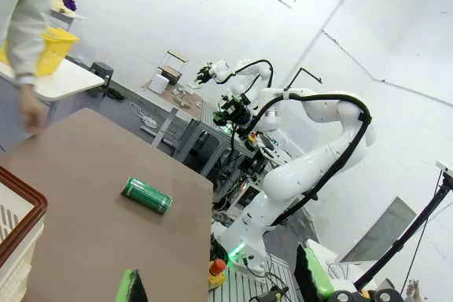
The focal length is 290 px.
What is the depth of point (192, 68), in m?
3.48
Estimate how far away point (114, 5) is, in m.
3.10
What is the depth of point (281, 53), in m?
3.23
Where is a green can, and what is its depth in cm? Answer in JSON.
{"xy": [146, 195], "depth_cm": 74.5}
